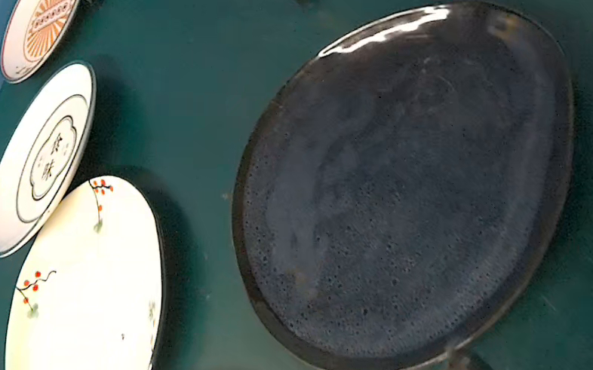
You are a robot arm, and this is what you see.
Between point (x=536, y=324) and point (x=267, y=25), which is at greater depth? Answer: Point (x=267, y=25)
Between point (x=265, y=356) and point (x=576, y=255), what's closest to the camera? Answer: Point (x=576, y=255)
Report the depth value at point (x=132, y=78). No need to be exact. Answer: 0.47 meters
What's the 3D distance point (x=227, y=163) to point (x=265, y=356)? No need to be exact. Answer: 0.12 meters
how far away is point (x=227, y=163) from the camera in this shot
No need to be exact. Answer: 0.37 meters
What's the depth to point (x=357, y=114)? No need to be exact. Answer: 0.31 meters
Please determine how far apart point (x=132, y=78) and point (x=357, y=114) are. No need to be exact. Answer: 0.26 meters
